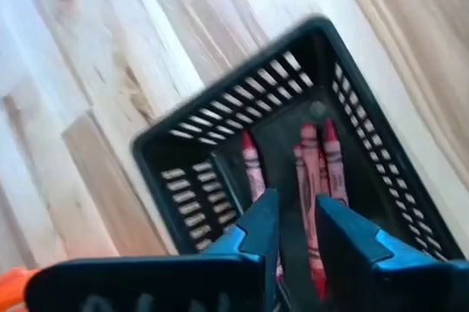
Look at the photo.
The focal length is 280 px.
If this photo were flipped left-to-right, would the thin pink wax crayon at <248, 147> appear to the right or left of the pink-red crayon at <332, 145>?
Right.
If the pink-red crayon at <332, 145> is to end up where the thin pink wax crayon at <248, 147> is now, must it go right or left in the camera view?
Left.
